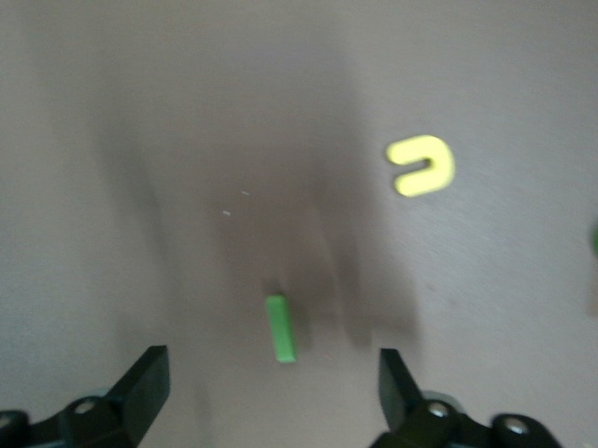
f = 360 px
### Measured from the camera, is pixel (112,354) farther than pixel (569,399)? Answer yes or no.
yes

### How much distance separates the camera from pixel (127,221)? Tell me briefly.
Somewhere near 18.4 centimeters.

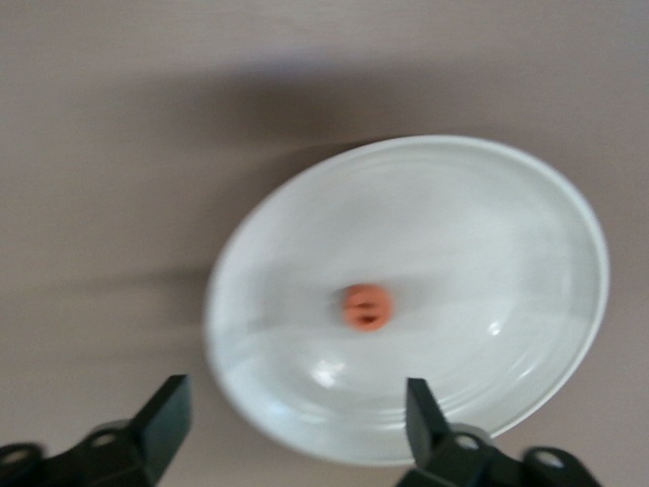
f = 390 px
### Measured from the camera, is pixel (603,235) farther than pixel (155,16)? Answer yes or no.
yes

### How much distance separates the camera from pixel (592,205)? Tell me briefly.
Somewhere near 19.8 centimeters.

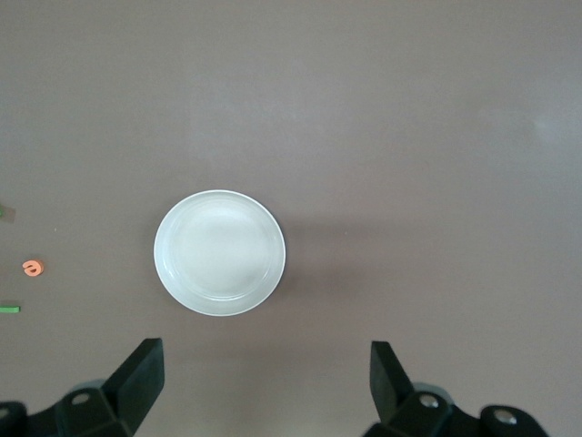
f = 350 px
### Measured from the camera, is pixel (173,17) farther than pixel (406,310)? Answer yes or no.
no

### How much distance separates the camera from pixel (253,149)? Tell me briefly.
Somewhere near 53.5 centimeters.

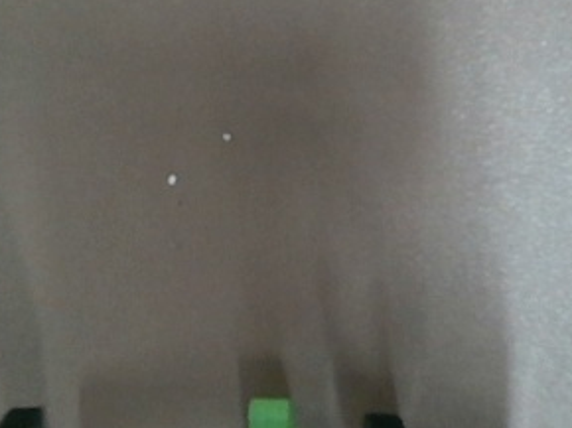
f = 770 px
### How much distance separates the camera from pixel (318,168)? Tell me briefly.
Somewhere near 14.5 centimeters.

